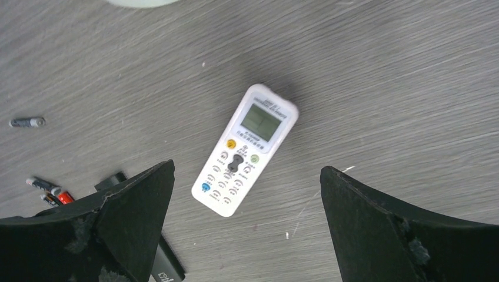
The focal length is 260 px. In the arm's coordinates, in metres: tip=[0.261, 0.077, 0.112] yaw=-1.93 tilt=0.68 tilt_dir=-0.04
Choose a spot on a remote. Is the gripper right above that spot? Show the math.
Remote: at (264, 118)
Spot straight below the gripper: (269, 140)
Gap right in the picture ≈ -0.004 m
Gap up in the picture ≈ 0.019 m
Picture right, in the arm's axes = (cos(yaw), sin(yaw)) = (cos(-1.93), sin(-1.93)) = (-0.352, -0.936)
Picture up, in the arm's axes = (-sin(yaw), cos(yaw)) = (0.936, -0.352)
Move = gap right * picture right + gap up * picture up = -0.004 * (-0.352, -0.936) + 0.019 * (0.936, -0.352) = (0.019, -0.003) m
New position = tip + move = (0.261, 0.077) + (0.019, -0.003) = (0.280, 0.074) m
Distance to move = sqrt(0.019^2 + (-0.003)^2) = 0.019 m
Lined up (within 0.02 m)? 0.019 < 0.02, so yes
